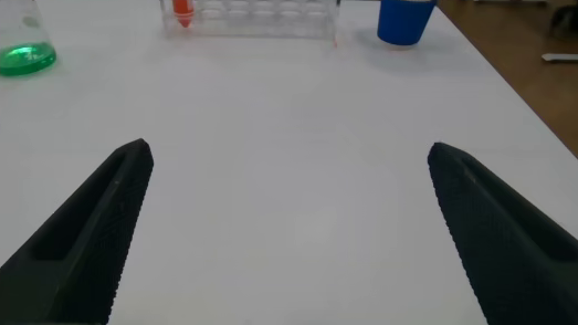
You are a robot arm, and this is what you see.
**Question:** Estimate how far from the lens the surface at (x=330, y=111) is. Give it in cm.
**Answer:** around 38.9 cm

**Question:** How far is the surface at (x=540, y=16) from me, looking through this camera in cm?
**Answer:** around 260.7 cm

**Question:** What's the z-distance of the surface at (x=149, y=125) from the camera in cm?
**Answer:** around 35.3 cm

**Question:** From the camera, how far is the surface at (x=356, y=67) in cm?
**Answer:** around 46.0 cm

**Question:** Give me the range from the camera to the surface at (x=34, y=113). Give it in cm.
**Answer:** around 35.5 cm

**Question:** Tell me the distance between the surface at (x=34, y=113) and the surface at (x=356, y=67). Give it in cm.
**Answer:** around 37.1 cm

**Question:** In this picture, how far from the camera is the surface at (x=23, y=177) in cm?
**Answer:** around 29.1 cm

